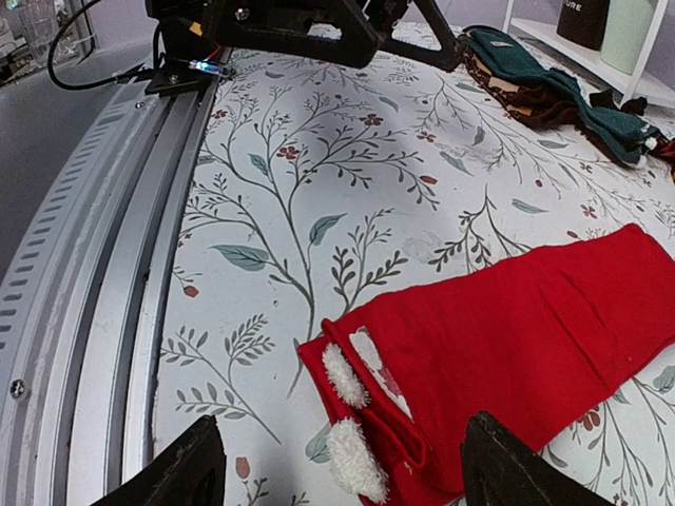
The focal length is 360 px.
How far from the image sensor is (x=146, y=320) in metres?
0.152

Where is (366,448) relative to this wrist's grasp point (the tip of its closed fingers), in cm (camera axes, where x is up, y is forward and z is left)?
(-1.0, 0.8, -0.7)

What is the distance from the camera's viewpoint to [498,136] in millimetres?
265

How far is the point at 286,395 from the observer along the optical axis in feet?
0.439

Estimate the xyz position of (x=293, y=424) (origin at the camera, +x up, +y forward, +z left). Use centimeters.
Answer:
(-6.6, 12.6, 1.8)

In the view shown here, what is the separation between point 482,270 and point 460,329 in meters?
0.036

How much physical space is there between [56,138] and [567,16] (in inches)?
28.22

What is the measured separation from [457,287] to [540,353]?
4.8 cm

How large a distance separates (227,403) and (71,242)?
14.9 centimetres

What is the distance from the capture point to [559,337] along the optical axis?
132 millimetres

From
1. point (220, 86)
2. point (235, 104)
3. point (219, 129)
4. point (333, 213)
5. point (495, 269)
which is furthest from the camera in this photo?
point (220, 86)

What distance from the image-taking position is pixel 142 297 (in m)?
0.162

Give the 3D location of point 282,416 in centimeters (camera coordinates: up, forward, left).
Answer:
(-6.4, 12.8, 2.2)

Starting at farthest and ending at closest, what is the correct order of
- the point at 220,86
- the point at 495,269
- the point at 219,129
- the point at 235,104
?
1. the point at 220,86
2. the point at 235,104
3. the point at 219,129
4. the point at 495,269

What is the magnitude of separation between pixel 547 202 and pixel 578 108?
0.141m

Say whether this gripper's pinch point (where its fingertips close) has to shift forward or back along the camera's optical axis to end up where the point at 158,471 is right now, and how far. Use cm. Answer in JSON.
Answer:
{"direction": "back", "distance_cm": 3.2}

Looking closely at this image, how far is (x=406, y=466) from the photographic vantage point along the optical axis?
0.107 meters

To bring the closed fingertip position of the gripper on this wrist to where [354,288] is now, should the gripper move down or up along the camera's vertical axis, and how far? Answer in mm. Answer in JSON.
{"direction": "up", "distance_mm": 35}

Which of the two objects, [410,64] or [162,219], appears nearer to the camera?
[162,219]

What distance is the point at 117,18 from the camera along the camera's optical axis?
1.500ft

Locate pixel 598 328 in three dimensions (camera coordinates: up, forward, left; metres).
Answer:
(-0.036, 0.134, -0.120)

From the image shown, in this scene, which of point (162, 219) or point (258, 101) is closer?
point (162, 219)

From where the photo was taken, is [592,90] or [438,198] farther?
[592,90]

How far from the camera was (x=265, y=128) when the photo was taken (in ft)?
0.862

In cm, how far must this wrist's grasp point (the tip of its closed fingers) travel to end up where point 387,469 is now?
3.1

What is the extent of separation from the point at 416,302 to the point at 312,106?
0.675 feet

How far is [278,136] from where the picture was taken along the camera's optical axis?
0.255m
